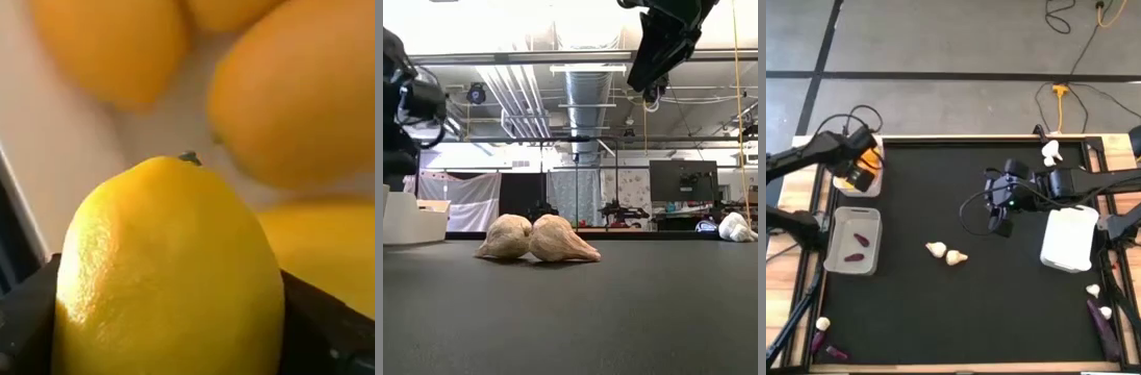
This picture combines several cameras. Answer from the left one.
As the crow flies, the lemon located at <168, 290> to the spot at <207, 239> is one centimetre.
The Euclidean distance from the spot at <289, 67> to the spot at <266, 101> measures one centimetre.
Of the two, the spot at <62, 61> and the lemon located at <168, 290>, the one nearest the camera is the lemon located at <168, 290>.
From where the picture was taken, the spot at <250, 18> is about thirteen centimetres away.
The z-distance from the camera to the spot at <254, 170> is thirteen centimetres.
